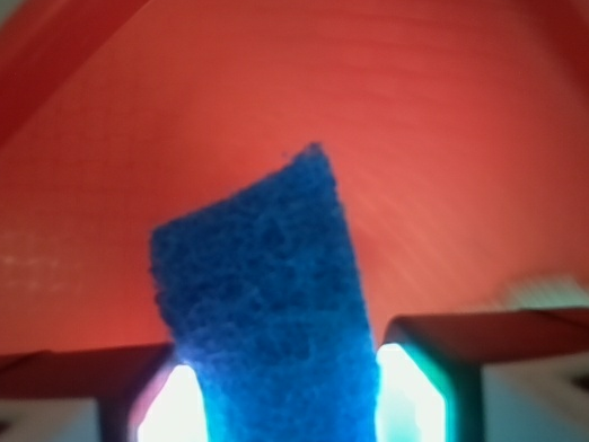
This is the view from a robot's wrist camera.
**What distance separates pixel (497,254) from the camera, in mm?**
About 125 millimetres.

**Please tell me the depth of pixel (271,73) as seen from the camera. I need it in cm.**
That's 11.7 centimetres.

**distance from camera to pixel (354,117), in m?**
Its depth is about 0.119 metres.

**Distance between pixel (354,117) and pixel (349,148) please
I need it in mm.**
They're about 10 millimetres apart.

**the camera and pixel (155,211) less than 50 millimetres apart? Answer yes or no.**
no

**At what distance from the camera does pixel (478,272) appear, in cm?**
12.5 centimetres.

